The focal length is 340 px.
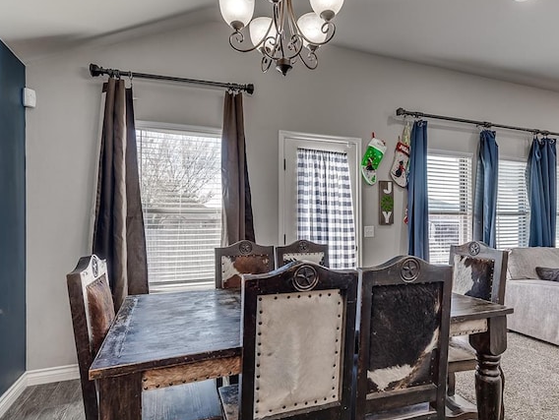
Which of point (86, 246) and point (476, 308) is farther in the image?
point (86, 246)

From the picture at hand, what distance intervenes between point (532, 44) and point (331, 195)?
8.40 ft

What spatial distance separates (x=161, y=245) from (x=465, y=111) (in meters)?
3.85

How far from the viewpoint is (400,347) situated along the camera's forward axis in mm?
1348

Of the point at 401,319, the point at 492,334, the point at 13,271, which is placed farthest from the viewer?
the point at 13,271

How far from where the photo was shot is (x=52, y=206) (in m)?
2.69

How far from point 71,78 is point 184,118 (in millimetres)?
901

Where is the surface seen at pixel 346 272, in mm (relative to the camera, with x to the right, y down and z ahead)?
(251, 235, 1266)

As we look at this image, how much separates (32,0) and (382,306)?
2.55 m

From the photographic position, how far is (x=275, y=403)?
4.01ft

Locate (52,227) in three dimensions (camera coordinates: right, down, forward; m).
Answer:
(-1.78, 0.14, 2.69)

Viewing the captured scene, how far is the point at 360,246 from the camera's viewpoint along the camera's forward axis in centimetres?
358

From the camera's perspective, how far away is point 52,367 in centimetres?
267

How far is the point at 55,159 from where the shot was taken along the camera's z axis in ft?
8.87

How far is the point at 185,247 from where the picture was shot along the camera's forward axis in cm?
304

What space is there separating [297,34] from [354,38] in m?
1.69

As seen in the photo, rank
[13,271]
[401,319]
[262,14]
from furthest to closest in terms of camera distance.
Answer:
[262,14], [13,271], [401,319]

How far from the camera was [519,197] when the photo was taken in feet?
14.8

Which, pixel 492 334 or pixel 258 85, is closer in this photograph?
pixel 492 334

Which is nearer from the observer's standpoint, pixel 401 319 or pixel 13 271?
pixel 401 319

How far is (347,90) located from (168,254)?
246 cm

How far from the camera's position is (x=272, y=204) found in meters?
3.28

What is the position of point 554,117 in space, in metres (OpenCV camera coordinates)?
(3.90, -1.31, 4.78)
